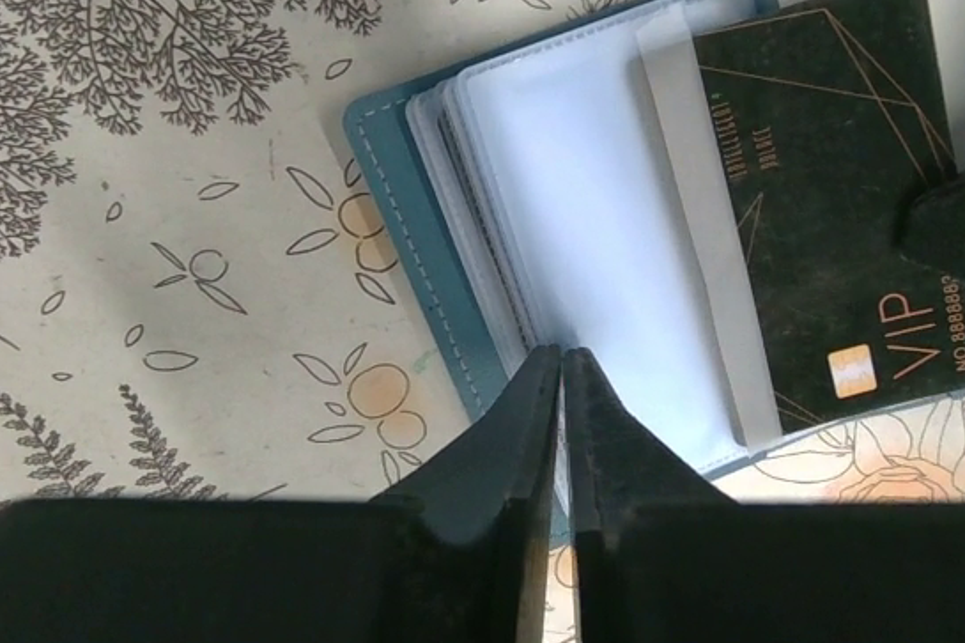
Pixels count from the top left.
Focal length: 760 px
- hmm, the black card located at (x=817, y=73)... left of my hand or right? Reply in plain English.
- Compared with the jaws, the black card located at (x=817, y=73) is off to the right.
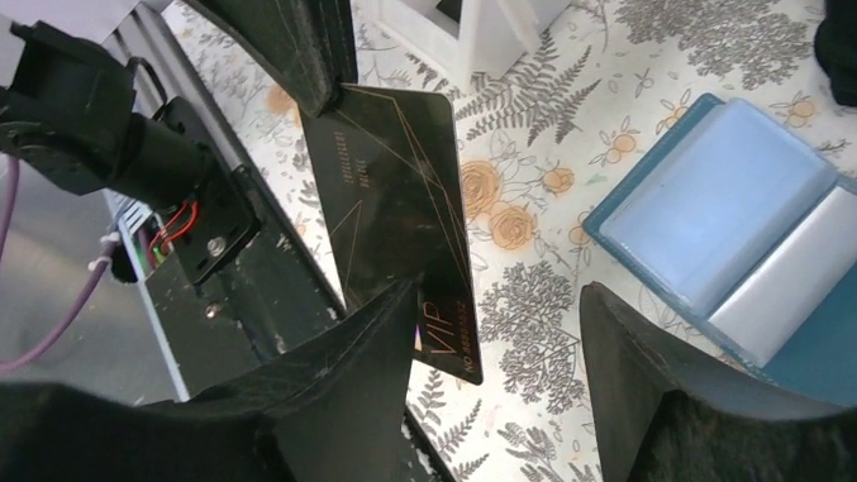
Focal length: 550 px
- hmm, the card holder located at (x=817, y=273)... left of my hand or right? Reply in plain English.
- Compared with the jaws, the card holder located at (x=817, y=273) is off to the right.
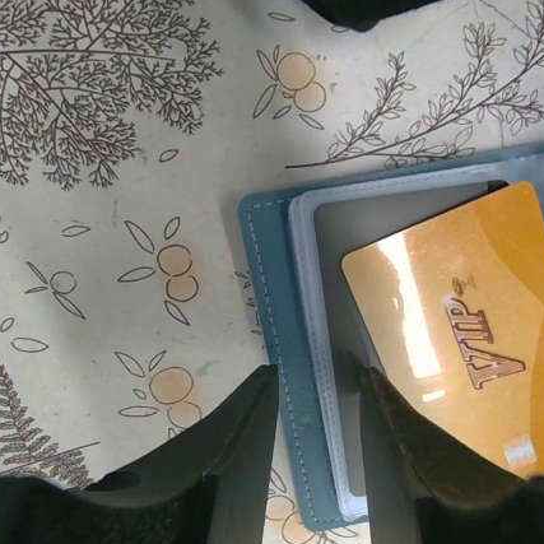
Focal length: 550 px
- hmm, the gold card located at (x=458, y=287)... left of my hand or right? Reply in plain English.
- Compared with the jaws, the gold card located at (x=458, y=287) is off to the right.
